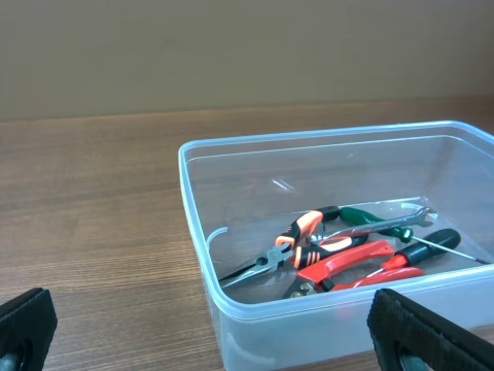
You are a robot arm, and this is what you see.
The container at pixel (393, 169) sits 35 centimetres from the gripper's fingertips.
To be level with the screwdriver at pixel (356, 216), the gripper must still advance 24 centimetres.
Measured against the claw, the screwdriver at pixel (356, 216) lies right.
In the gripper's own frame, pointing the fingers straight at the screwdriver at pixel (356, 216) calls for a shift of 15 centimetres right and 12 centimetres down.
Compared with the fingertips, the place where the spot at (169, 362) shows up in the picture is lower.
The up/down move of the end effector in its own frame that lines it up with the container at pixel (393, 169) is 8 centimetres down.
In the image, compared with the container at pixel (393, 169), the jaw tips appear lower.
